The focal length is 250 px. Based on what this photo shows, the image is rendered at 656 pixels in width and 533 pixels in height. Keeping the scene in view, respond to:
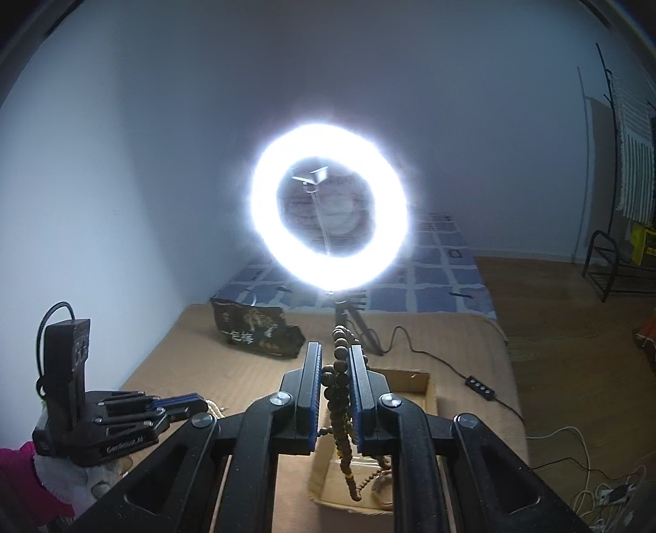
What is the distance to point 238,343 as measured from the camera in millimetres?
617

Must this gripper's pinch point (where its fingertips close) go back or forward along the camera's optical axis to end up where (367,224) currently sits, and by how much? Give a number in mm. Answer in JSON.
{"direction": "forward", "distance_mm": 228}

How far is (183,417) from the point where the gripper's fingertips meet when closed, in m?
0.160

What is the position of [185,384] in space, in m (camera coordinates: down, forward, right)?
(0.252, 0.527, -0.366)

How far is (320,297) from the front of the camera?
0.818 metres

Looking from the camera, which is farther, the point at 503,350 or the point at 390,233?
the point at 503,350

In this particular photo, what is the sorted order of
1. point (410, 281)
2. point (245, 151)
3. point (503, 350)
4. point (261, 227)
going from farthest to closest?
point (245, 151) > point (410, 281) > point (503, 350) > point (261, 227)

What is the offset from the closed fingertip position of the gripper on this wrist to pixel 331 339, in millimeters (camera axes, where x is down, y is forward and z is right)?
(101, 497, 1)

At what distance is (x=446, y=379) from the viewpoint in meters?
0.460

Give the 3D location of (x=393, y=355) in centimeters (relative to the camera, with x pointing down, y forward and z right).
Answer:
(16.1, 55.0, 14.6)

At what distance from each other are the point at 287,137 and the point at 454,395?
539mm

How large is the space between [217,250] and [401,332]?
0.776 m

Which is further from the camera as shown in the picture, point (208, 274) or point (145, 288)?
point (208, 274)

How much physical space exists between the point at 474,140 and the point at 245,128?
1.338m

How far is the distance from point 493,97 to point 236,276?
5.942 feet

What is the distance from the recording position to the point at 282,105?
1.377 m

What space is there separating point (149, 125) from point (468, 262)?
1266mm

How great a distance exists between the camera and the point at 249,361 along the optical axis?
0.591m

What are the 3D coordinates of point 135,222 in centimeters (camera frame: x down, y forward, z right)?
(-18.8, 58.0, -58.6)

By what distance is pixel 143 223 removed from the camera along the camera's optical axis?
1.991 feet

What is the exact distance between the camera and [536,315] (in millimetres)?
992

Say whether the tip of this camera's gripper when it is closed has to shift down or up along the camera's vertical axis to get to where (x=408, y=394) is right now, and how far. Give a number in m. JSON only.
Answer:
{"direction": "down", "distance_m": 0.176}

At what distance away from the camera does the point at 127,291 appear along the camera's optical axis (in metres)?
0.570

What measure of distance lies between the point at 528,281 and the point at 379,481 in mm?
1557

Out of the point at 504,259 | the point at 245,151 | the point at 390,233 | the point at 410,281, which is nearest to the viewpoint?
the point at 390,233

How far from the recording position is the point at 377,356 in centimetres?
55.8

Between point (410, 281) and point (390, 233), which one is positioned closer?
point (390, 233)
